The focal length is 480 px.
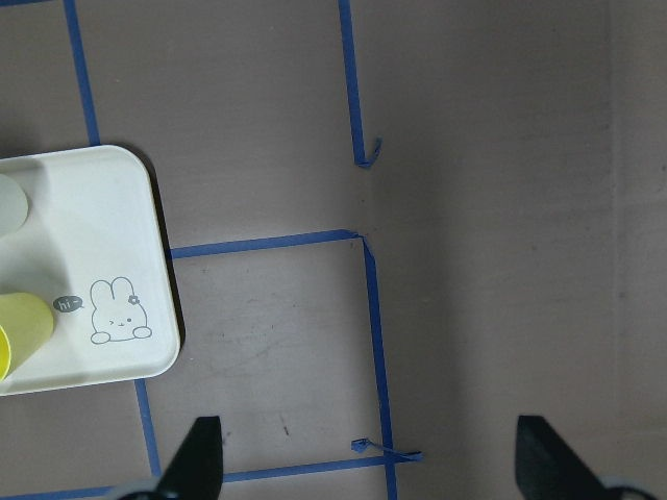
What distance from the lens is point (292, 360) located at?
0.483m

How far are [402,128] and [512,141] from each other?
0.103 metres

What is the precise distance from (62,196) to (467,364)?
1.386 feet

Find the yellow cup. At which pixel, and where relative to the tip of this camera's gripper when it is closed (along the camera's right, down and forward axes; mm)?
(20,333), offset (-278, 11, 244)

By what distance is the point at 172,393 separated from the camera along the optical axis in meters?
0.486

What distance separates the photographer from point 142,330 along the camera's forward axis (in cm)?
47.3

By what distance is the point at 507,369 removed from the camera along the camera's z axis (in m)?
0.488

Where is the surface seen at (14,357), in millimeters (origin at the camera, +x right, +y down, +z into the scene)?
(-263, 86, 393)

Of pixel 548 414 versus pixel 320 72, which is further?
pixel 548 414

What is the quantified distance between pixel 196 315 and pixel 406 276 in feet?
0.686

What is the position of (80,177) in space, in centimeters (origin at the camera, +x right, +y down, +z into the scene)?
(-23.6, -6.9, 44.7)

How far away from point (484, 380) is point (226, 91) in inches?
14.79

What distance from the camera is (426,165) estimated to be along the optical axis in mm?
453

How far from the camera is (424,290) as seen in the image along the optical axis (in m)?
0.473

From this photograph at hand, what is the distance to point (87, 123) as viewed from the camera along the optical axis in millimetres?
440

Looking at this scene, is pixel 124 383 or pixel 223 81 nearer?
pixel 223 81

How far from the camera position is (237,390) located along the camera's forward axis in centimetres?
48.7
